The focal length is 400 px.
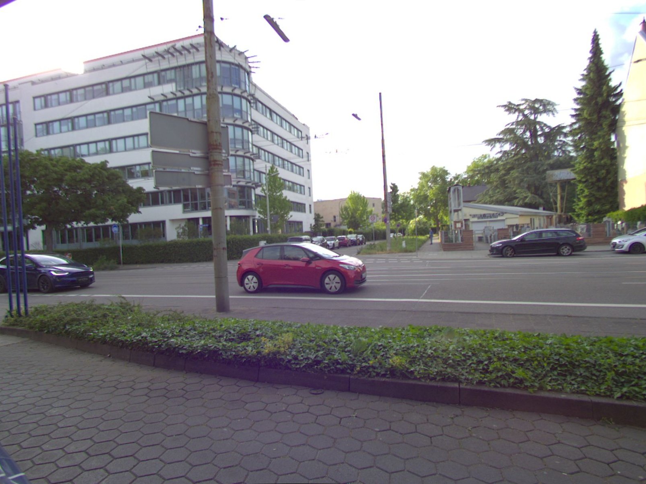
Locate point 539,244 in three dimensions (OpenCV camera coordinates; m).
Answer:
(12.09, 0.13, 23.20)

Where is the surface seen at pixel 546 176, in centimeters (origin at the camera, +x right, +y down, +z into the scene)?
(3723, -1058, 6939)

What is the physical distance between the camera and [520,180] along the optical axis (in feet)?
228

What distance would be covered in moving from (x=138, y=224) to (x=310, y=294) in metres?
36.6

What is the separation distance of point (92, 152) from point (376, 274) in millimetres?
41251

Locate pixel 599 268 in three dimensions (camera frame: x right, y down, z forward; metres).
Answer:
(9.75, 0.92, 14.74)

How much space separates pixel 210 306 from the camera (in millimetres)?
11279

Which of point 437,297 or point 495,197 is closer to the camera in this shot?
point 437,297

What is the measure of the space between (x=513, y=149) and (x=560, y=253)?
56.1 meters

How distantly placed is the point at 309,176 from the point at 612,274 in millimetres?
63195

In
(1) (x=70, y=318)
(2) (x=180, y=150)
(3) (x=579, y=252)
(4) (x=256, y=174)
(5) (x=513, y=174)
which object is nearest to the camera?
(1) (x=70, y=318)

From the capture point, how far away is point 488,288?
1153 centimetres

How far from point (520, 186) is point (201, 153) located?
73098 mm

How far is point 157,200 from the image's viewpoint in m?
46.1

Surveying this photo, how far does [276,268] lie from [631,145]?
37215mm

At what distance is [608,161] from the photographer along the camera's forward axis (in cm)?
3874

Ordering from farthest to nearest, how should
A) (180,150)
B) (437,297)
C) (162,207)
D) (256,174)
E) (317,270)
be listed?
1. (256,174)
2. (162,207)
3. (317,270)
4. (437,297)
5. (180,150)

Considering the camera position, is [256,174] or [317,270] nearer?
[317,270]

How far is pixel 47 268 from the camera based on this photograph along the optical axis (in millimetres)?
16658

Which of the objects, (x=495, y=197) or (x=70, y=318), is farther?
(x=495, y=197)

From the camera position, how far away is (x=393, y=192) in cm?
3968

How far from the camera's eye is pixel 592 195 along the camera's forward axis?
4031 cm

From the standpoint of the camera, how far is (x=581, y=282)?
11682 millimetres
